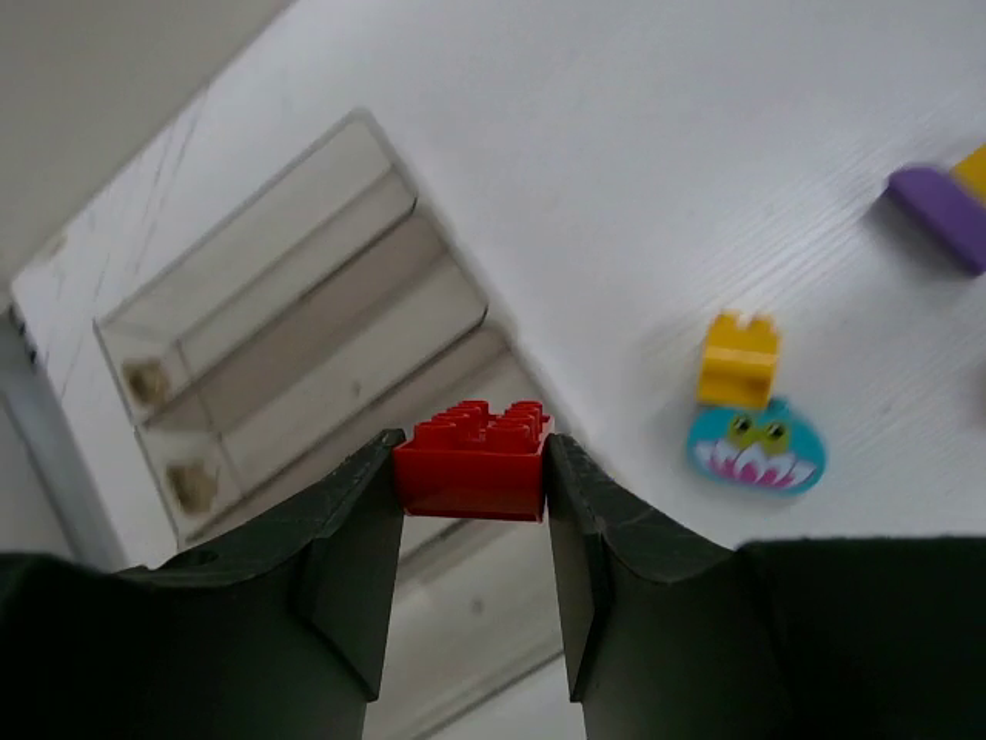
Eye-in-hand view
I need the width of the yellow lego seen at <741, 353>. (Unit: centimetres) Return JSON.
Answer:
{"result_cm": 3.1}
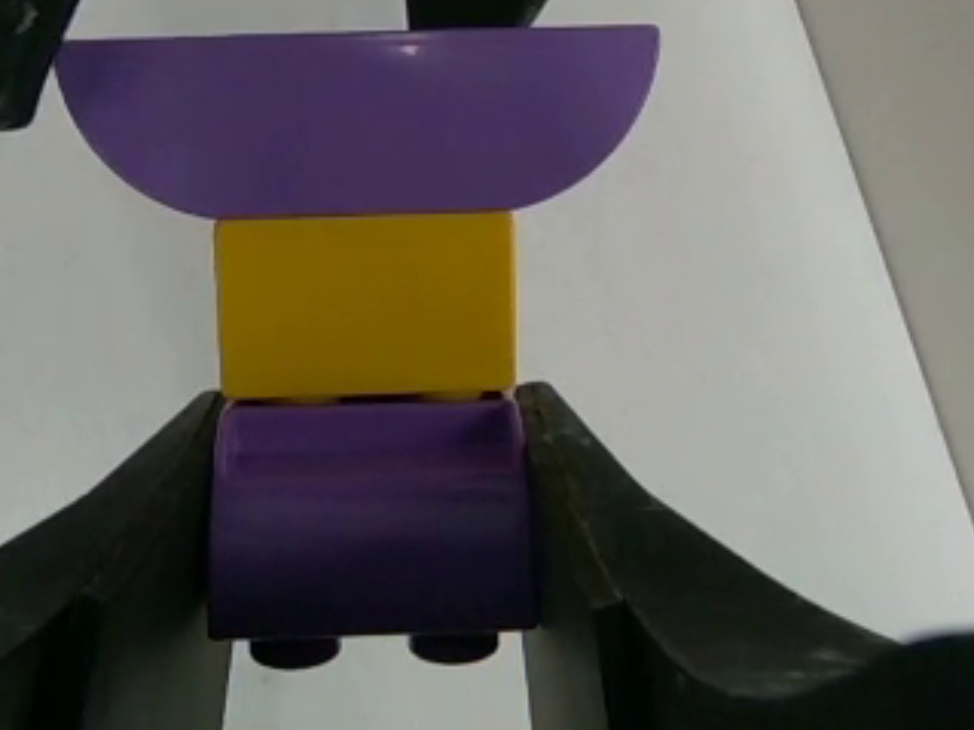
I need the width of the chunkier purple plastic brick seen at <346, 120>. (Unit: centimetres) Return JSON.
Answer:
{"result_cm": 1.9}
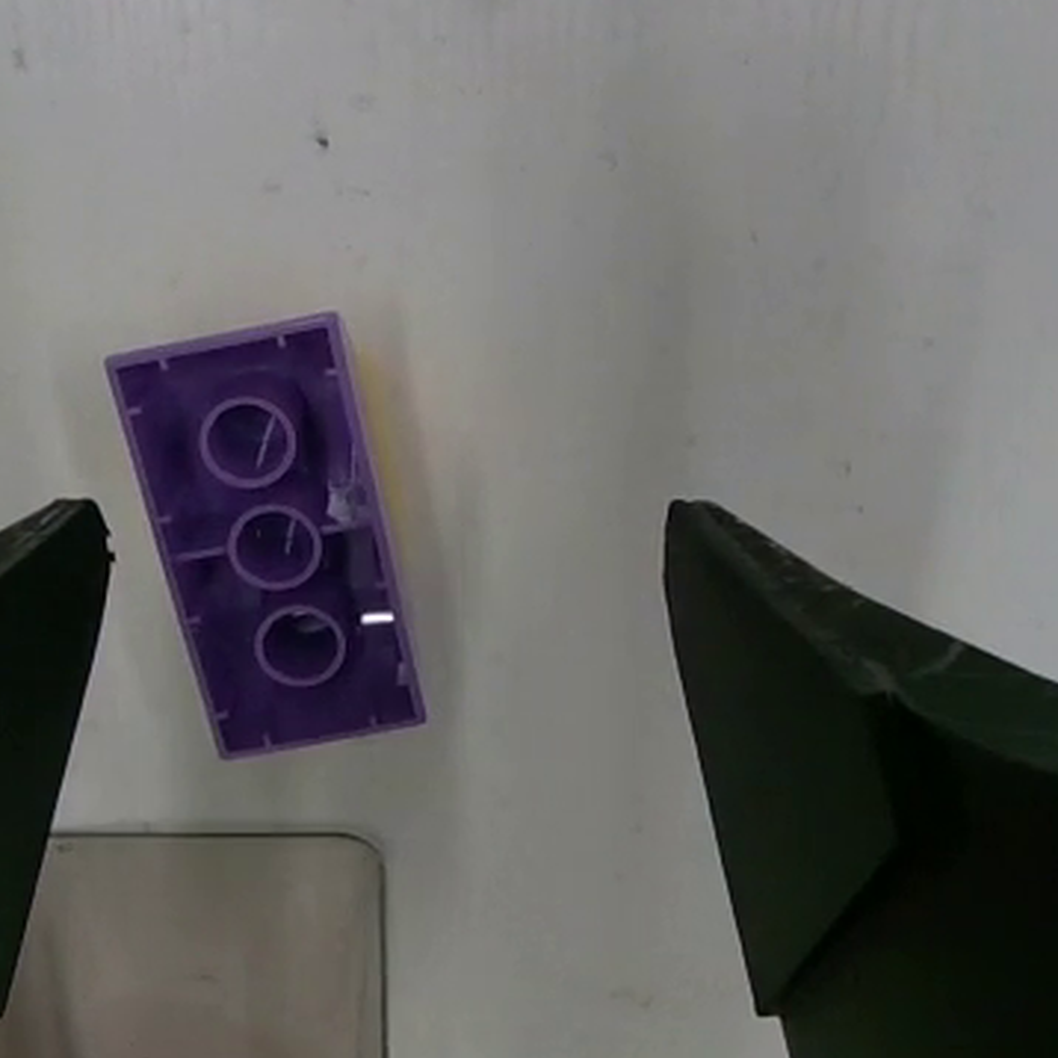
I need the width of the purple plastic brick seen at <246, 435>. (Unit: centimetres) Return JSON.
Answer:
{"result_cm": 3.1}
